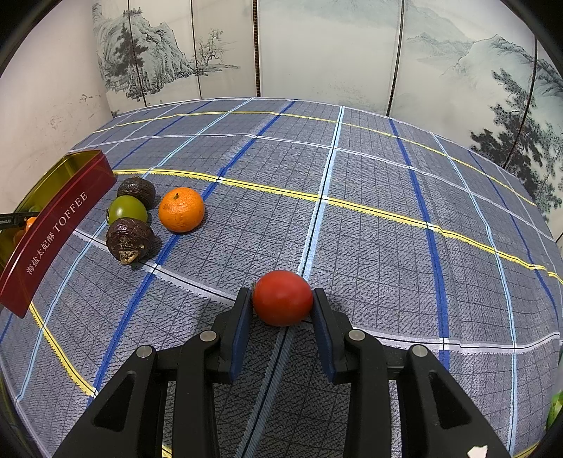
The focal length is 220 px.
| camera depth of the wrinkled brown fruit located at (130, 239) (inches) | 5 |
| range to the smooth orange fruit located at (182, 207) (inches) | 6 |
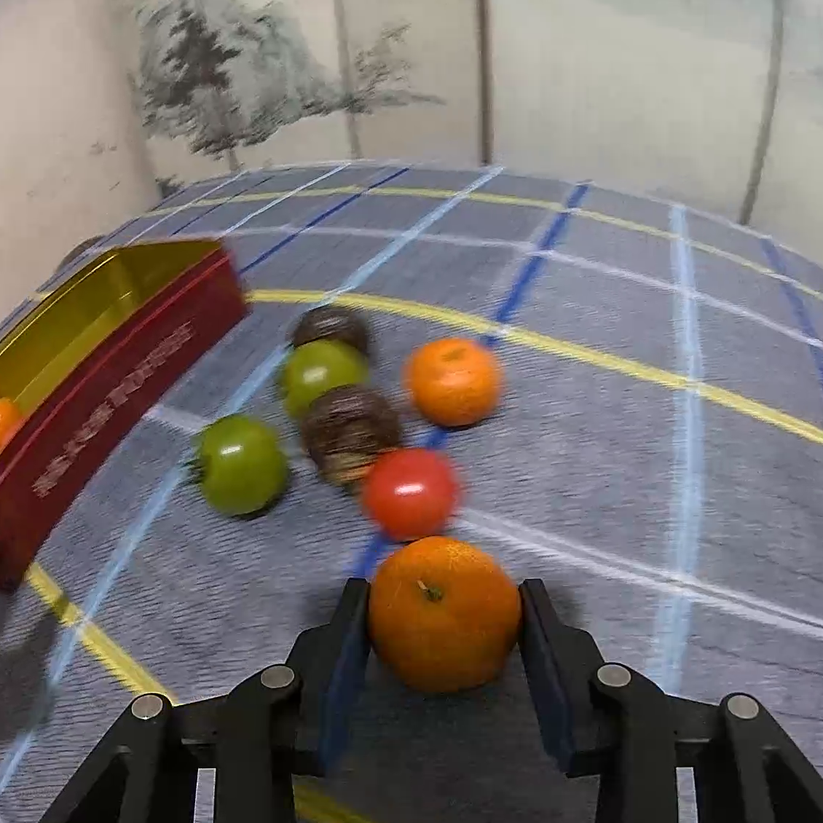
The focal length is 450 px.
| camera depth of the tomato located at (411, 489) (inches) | 5 |
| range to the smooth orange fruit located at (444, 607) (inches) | 4 |
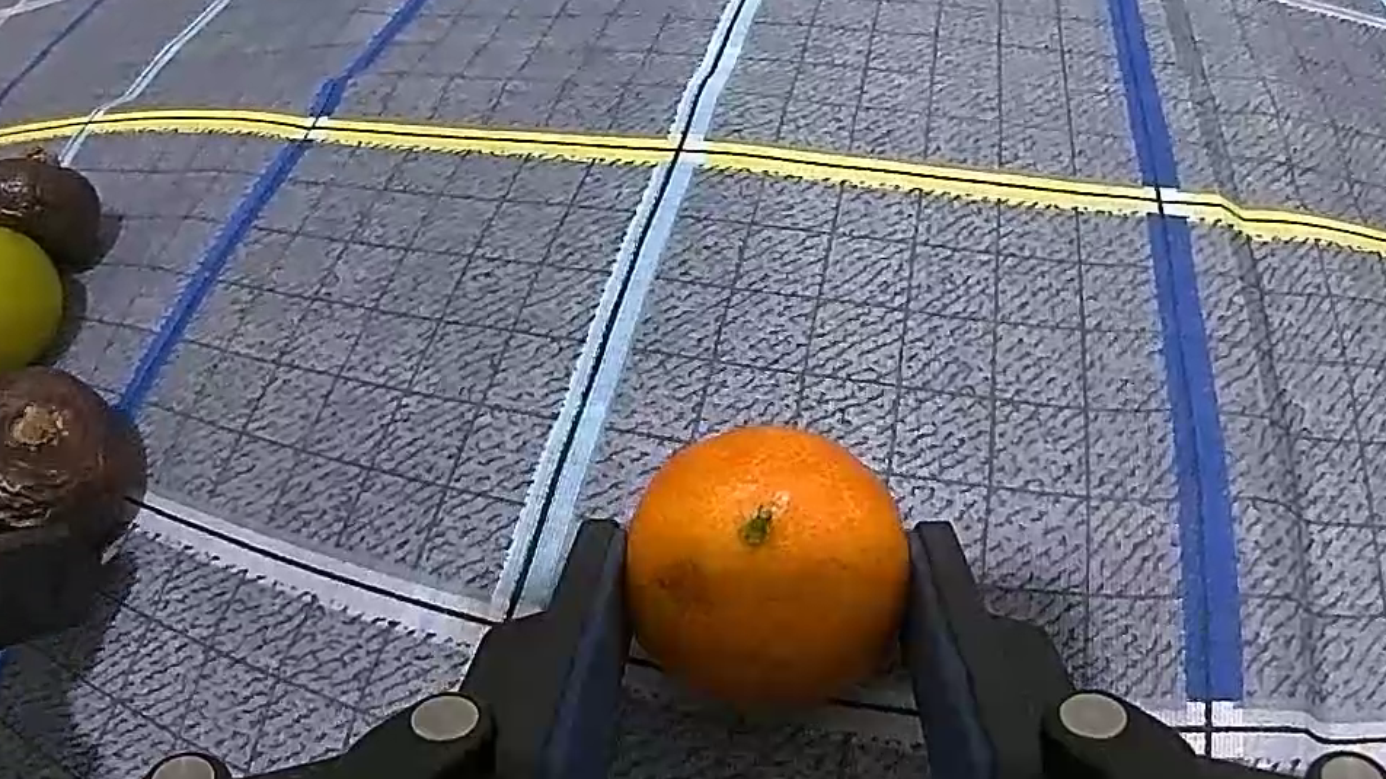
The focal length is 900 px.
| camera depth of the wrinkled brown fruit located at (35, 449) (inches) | 5 |
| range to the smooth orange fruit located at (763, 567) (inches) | 4 |
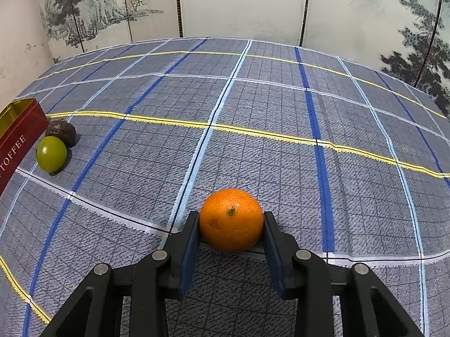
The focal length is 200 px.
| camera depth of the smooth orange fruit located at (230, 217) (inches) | 4 |
